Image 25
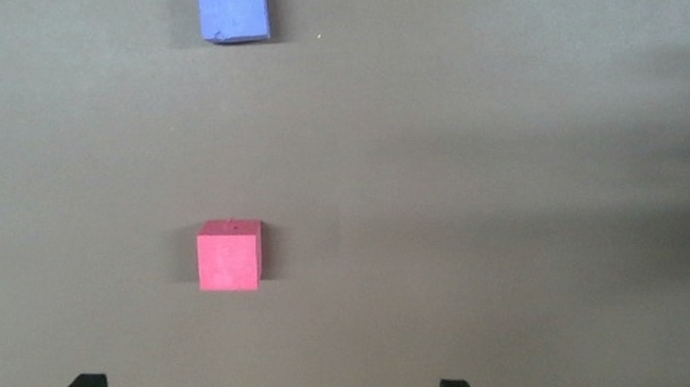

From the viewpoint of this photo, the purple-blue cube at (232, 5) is 0.517 metres away.
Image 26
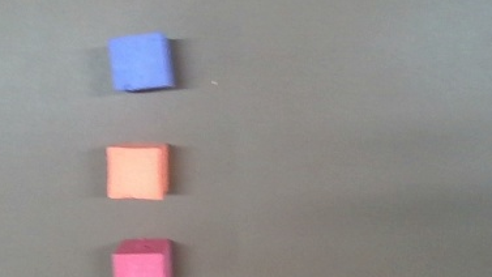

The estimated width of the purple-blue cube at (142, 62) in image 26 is 0.070 metres.
